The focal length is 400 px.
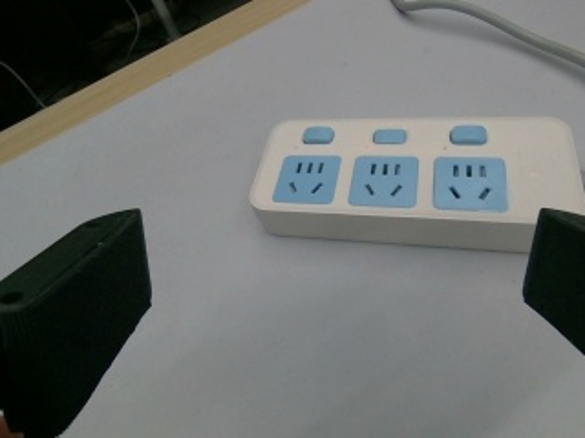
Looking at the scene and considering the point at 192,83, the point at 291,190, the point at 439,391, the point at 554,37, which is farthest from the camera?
the point at 192,83

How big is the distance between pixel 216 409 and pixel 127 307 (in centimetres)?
13.1

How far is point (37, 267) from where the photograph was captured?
0.226 ft

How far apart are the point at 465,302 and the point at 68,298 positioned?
17.7 centimetres

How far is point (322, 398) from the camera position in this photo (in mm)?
183

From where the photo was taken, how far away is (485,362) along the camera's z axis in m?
0.174

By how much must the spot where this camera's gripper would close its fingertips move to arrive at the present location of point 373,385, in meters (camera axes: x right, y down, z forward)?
(0.023, 0.075, 0.069)

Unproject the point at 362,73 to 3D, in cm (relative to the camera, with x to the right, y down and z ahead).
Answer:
(5.5, -11.4, 30.9)

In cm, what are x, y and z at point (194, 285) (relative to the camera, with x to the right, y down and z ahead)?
(-5.7, 3.9, 23.4)

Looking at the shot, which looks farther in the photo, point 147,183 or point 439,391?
point 147,183

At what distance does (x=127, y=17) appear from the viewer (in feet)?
5.658

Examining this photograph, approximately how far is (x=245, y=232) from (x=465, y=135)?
0.138 m

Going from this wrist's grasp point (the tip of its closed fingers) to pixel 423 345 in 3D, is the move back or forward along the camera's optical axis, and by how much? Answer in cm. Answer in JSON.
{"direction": "forward", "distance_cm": 7.4}

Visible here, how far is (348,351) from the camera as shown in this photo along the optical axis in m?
0.192

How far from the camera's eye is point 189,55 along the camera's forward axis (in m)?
0.423

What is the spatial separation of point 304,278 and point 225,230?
2.49 inches

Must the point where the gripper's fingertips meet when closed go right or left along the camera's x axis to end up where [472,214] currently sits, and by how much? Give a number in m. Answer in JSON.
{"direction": "right", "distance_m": 0.071}

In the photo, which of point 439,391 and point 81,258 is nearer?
point 81,258

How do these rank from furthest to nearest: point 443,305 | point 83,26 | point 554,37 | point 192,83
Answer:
point 83,26 > point 192,83 > point 554,37 > point 443,305

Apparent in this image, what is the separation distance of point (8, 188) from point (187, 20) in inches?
61.96

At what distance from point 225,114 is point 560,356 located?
269 mm

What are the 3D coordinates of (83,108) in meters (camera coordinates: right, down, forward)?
(-0.213, -0.113, 0.411)

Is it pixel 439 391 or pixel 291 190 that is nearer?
pixel 439 391

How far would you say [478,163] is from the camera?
200mm

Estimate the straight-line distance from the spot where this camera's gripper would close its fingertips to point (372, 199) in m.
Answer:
0.096

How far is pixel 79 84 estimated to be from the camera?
152.1 centimetres

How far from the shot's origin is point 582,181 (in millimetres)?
190
